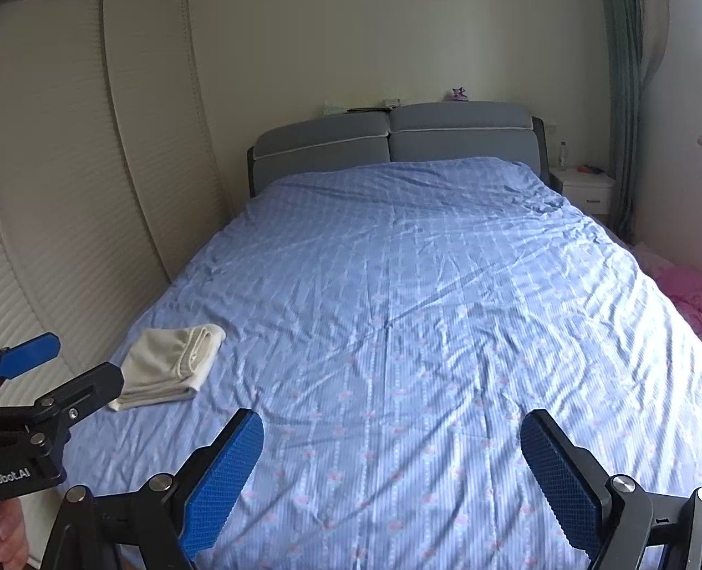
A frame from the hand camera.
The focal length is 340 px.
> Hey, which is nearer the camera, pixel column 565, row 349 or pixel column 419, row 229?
I'd say pixel column 565, row 349.
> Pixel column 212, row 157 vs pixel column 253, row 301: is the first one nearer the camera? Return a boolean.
False
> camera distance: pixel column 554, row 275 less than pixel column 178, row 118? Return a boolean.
True
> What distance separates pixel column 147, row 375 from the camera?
73.0 cm, roughly.
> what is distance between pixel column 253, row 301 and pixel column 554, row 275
About 86.8 cm apart.
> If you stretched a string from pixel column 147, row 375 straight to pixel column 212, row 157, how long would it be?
approx 215.5 cm
